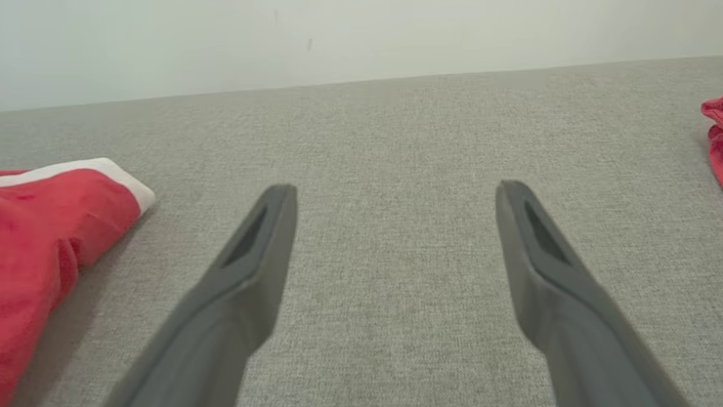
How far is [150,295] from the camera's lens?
0.811 feet

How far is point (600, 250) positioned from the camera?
22.7cm

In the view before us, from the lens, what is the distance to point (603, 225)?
240 mm

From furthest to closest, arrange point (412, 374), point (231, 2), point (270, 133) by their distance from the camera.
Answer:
point (231, 2)
point (270, 133)
point (412, 374)

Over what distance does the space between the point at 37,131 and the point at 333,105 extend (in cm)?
24.4

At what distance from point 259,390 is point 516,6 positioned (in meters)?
0.51

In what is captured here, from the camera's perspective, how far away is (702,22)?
0.53 metres

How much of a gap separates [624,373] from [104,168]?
0.28m

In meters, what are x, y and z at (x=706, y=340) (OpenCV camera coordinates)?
(0.135, 0.054, 0.184)

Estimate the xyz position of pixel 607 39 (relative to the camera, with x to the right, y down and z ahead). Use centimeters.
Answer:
(28.9, -19.3, 55.7)

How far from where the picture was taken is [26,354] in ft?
0.68

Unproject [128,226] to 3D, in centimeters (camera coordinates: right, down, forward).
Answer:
(-12.4, 1.2, 28.4)

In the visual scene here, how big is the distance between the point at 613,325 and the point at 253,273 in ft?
0.19

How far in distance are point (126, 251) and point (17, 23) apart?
0.53 meters

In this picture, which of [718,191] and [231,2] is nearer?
[718,191]

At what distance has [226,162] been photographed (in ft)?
1.12

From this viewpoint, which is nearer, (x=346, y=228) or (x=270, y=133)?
(x=346, y=228)

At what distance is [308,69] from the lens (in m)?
0.62

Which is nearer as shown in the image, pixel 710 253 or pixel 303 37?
pixel 710 253

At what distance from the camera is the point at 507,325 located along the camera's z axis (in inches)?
8.05

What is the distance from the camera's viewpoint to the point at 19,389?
0.712 feet

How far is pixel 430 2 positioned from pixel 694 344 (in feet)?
1.57

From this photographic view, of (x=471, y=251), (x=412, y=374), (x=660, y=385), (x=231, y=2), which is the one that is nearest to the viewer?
(x=660, y=385)
